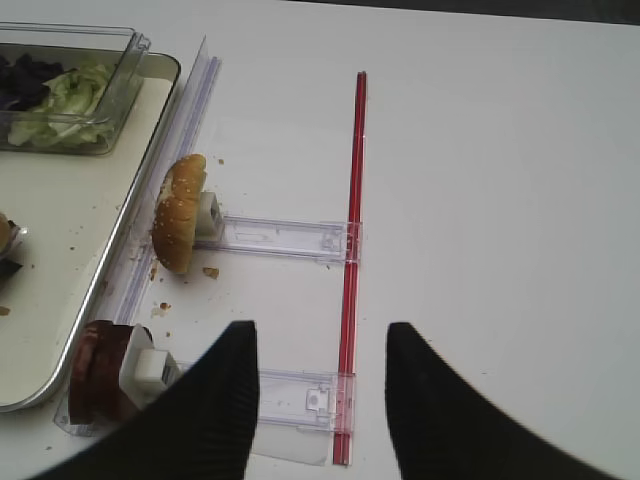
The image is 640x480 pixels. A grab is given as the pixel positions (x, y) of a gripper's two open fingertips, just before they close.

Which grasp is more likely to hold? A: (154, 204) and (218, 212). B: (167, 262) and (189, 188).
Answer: A

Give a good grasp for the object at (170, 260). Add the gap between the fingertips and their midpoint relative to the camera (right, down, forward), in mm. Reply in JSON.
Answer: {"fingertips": [[146, 211], [219, 214]], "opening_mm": 53, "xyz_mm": [-103, -9, 360]}

